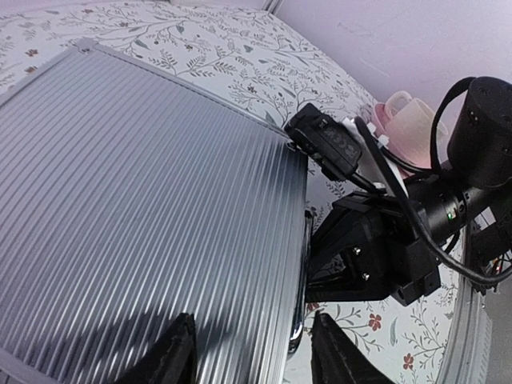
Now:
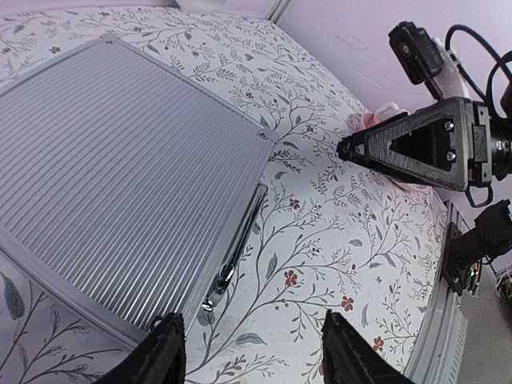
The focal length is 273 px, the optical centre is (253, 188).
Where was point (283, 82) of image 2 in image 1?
[287, 74]
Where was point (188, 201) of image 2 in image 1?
[184, 231]
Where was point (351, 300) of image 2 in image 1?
[379, 317]
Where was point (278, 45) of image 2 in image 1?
[277, 35]
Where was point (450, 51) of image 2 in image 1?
moved
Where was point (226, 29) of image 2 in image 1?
[222, 20]
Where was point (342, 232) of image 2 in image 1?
hidden
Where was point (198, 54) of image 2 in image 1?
[192, 47]
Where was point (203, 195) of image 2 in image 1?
[204, 221]
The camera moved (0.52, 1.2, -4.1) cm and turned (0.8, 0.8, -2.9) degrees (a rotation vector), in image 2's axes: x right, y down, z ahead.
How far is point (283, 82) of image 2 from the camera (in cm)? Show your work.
Same point in image 1: (287, 74)
Lens distortion: too large to triangulate
Estimated depth ~ 46.6 cm
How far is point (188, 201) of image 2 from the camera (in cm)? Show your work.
Same point in image 1: (184, 231)
Lens distortion: small
Without the rotation = (184, 231) rotated by (-0.8, -0.8, 2.9) degrees = (178, 231)
Disparity in y = 231 - 201 = 30 px
Pixels from centre = 231 - 188 = 43 px
Depth = (focal length * move down - pixels from centre * move ahead) / disparity = (273 * 1.2 - 43 * (-4.1)) / 30 = (327.6 - (-176.3)) / 30 = 503.9 / 30 = 16.8 cm
